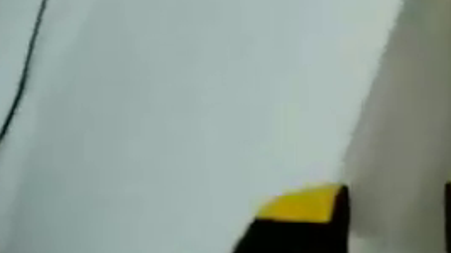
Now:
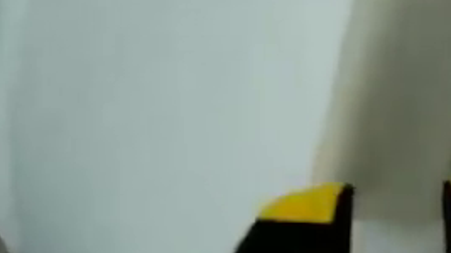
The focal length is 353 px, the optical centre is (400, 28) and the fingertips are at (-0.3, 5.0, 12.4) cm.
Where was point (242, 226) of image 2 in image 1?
[241, 227]
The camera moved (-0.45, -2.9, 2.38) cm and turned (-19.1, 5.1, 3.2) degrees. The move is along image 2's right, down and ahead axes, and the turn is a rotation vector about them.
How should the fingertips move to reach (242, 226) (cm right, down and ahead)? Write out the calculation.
Same point in image 1: (241, 227)
Lens distortion: too large to triangulate
Depth ~ 14.9 cm
Right of the camera ~ -8.2 cm
Down from the camera ~ 10.3 cm
Offset = (right, down, depth) - fingertips = (-8.2, 10.3, 14.9) - (-0.3, 5.0, 12.4) = (-7.9, 5.3, 2.5) cm
Would closing now pinch that exact spot? no
